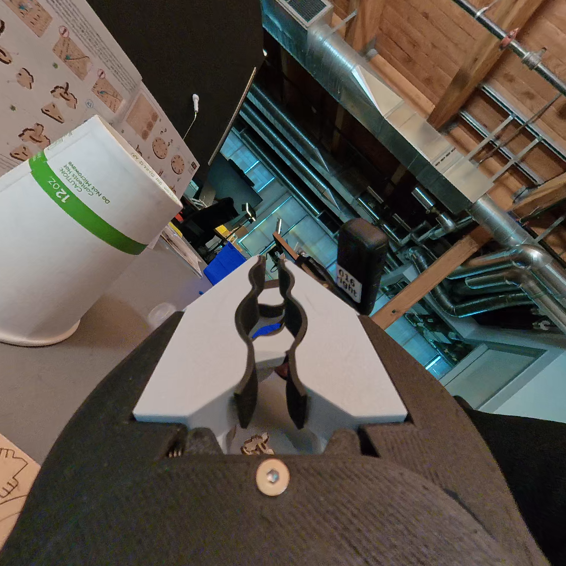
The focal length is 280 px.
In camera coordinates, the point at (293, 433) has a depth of 0.39 m.
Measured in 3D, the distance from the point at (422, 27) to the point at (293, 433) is 3.73 m.
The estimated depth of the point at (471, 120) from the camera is 2.90 m.
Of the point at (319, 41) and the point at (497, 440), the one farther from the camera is the point at (319, 41).
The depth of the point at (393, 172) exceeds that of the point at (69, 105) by 3.92 m.
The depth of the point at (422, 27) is 2.70 m.
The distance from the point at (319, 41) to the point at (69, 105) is 3.30 m.
